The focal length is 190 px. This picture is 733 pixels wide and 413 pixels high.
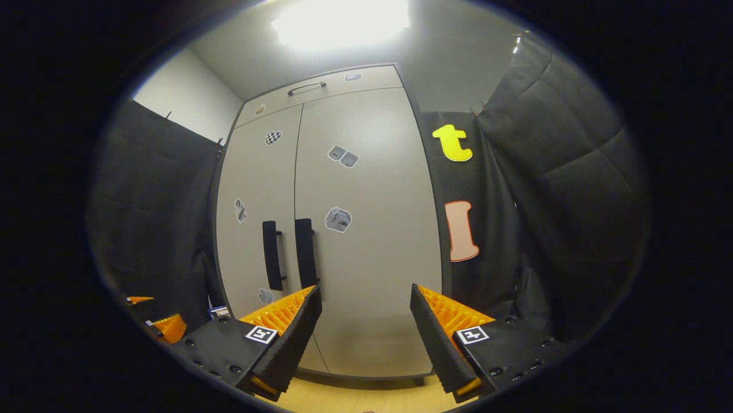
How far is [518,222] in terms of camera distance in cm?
58.9

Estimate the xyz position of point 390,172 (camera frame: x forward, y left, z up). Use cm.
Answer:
(30.8, -3.9, 7.4)

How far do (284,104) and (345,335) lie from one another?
2.083 feet

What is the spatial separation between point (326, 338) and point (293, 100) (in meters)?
0.646

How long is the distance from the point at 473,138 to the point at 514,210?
20.35 inches

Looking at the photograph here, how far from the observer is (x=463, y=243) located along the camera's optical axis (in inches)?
33.16

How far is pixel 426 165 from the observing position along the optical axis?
0.981 feet

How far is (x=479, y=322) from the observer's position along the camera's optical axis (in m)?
0.074

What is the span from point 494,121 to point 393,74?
0.565 meters

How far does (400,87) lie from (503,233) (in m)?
0.809

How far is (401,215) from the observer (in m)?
0.293

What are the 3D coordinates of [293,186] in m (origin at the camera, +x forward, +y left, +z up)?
(0.333, 0.144, 0.053)

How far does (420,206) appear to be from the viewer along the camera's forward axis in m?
0.291

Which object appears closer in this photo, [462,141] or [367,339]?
[367,339]

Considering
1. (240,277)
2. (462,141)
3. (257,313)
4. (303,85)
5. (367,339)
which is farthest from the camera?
(462,141)

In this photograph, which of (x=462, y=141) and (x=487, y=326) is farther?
(x=462, y=141)

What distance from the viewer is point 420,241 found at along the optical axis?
28.2 centimetres

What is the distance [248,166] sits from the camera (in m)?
0.363

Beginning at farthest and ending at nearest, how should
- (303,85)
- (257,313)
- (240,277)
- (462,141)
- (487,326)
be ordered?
1. (462,141)
2. (303,85)
3. (240,277)
4. (257,313)
5. (487,326)

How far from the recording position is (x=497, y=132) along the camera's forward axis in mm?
590

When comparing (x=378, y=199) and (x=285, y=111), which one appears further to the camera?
(x=285, y=111)

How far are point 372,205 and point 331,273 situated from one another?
15.0 cm

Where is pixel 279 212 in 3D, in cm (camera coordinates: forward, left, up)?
(32.9, 17.2, -0.3)
